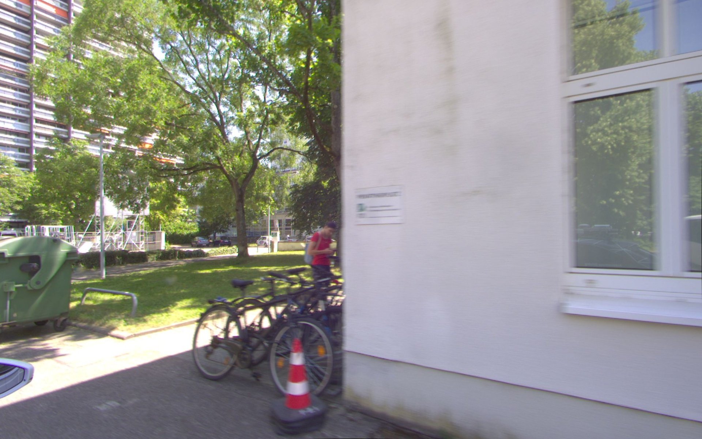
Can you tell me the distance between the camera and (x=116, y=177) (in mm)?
16973

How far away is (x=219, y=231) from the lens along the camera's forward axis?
188 feet

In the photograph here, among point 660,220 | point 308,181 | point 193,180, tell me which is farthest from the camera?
point 308,181

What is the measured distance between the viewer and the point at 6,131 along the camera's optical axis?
6776cm

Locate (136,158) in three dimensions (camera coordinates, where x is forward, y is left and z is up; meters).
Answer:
(15.43, 9.23, 2.80)

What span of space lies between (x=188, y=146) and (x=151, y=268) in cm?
523

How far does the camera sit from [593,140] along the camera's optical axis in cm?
285

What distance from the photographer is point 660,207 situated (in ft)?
8.62

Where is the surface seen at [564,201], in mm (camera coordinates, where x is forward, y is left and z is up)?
(2157, -1278, 144)

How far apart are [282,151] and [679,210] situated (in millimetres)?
20398

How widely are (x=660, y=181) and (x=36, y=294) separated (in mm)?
7301

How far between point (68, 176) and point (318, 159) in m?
11.5

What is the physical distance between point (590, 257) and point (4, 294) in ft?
23.3

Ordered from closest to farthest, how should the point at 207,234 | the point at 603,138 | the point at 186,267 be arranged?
the point at 603,138 → the point at 186,267 → the point at 207,234

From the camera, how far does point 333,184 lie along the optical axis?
20.5 m

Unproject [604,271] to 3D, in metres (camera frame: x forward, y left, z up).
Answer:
(2.80, -1.98, -0.34)

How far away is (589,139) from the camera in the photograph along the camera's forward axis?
112 inches

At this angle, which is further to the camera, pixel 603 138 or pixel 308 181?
pixel 308 181

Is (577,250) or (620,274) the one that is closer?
(577,250)

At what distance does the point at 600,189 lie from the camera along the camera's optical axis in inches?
111

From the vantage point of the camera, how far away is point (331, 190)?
2065 cm

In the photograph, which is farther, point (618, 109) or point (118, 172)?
point (118, 172)

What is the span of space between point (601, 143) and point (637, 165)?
29cm
